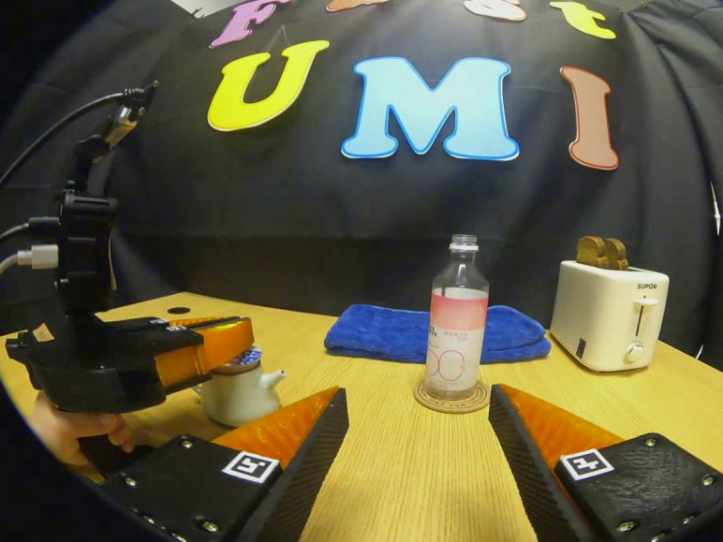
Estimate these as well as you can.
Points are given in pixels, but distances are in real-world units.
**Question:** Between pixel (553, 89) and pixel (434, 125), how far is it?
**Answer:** The distance is about 12.8 in.

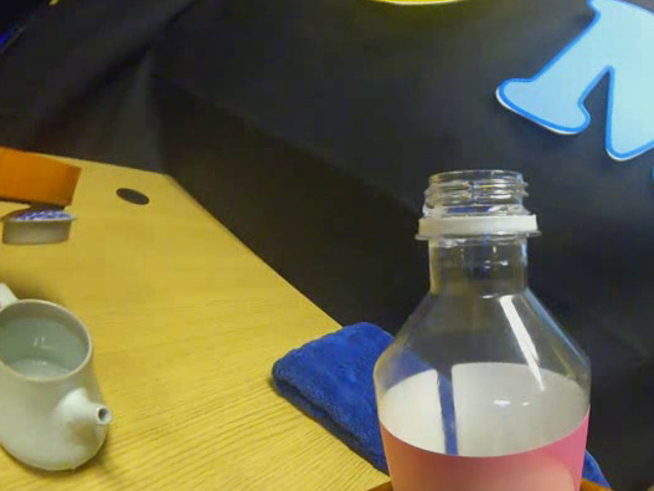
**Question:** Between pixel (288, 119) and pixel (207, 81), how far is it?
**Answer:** The distance is about 8.4 in.

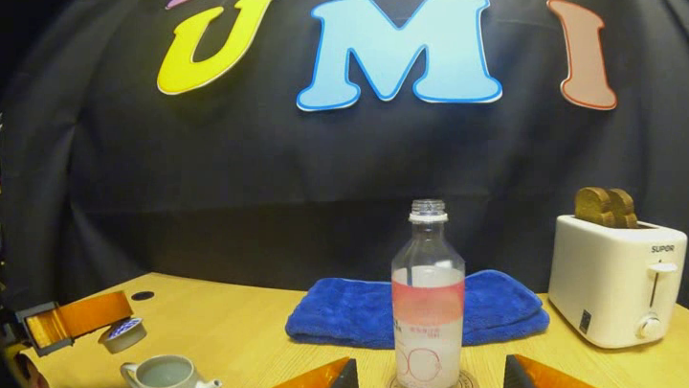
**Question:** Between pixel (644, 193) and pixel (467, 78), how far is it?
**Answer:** The distance is about 17.5 in.

